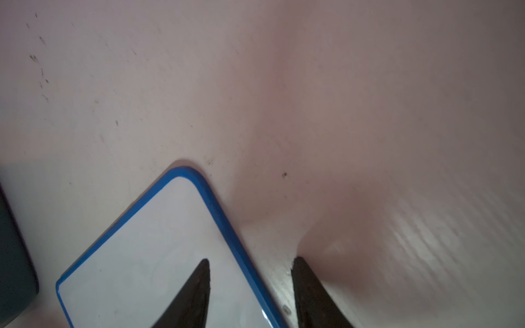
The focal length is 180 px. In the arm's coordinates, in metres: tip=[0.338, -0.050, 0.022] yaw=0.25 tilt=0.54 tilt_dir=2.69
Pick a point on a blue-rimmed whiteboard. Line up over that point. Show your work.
Blue-rimmed whiteboard: pixel (117, 288)
Where the gripper would land: (266, 252)
Gap right in the picture ≈ -0.160 m
Gap up in the picture ≈ -0.080 m
Picture right, in the arm's axes = (cos(yaw), sin(yaw)) = (cos(0.25), sin(0.25)) = (0.969, 0.247)
Picture up, in the arm's axes = (-sin(yaw), cos(yaw)) = (-0.247, 0.969)
Move = gap right × picture right + gap up × picture up = -0.160 × (0.969, 0.247) + (-0.080) × (-0.247, 0.969) = (-0.135, -0.117) m
Goal = tip + move = (0.338, -0.050) + (-0.135, -0.117) = (0.203, -0.167) m
Length of the move = √((-0.135)² + (-0.117)²) = 0.179 m
Already lined up (within 0.02 m)? 0.179 ≥ 0.02, so no
